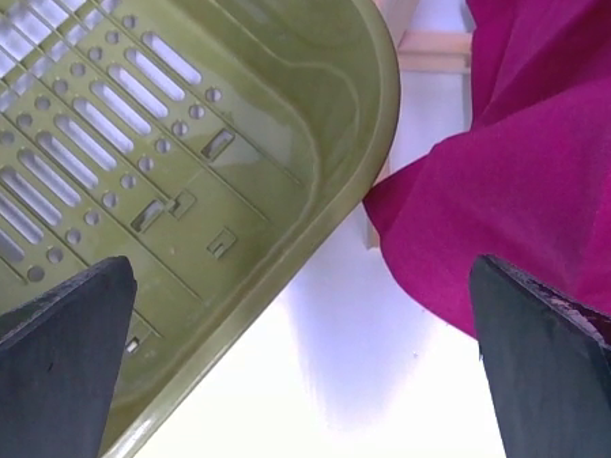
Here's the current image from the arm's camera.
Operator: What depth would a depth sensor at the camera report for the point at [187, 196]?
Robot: about 37.6 cm
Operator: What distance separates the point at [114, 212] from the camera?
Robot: about 37.2 cm
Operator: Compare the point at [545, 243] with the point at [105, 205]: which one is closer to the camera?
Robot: the point at [545, 243]
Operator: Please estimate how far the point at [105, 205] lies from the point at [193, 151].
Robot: about 6.6 cm
